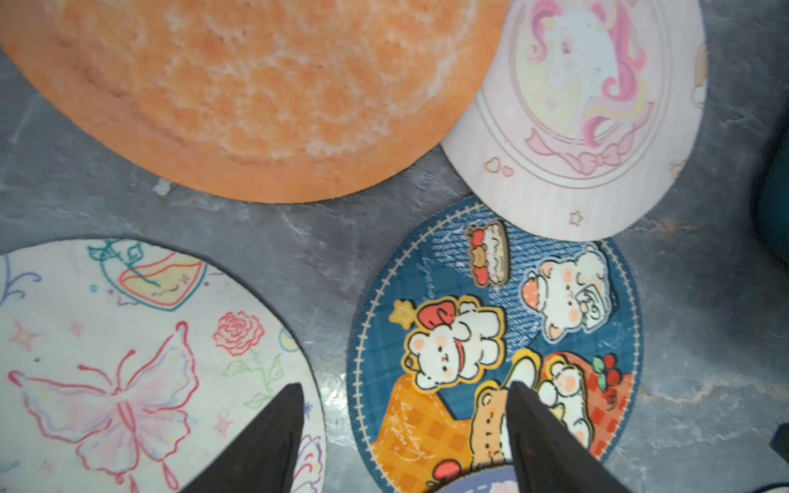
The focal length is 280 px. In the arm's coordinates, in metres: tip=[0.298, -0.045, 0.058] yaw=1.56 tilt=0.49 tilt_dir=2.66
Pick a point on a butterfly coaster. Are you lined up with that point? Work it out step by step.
Butterfly coaster: pixel (128, 362)
Where the gripper would land: (375, 346)
Error right in the image ≈ -0.109 m
Error up in the image ≈ 0.001 m
Image right, in the arm's axes = (cos(yaw), sin(yaw)) = (cos(1.56), sin(1.56)) = (0.011, 1.000)
Image up, in the arm's axes = (-sin(yaw), cos(yaw)) = (-1.000, 0.011)
Move = error right * image right + error up * image up = -0.109 * (0.011, 1.000) + 0.001 * (-1.000, 0.011) = (-0.002, -0.109) m
Target = tip + move = (0.298, -0.045) + (-0.002, -0.109) = (0.296, -0.154) m
Distance to move = sqrt((-0.002)^2 + (-0.109)^2) = 0.109 m
Lined up (within 0.02 m)? 0.109 >= 0.02, so no
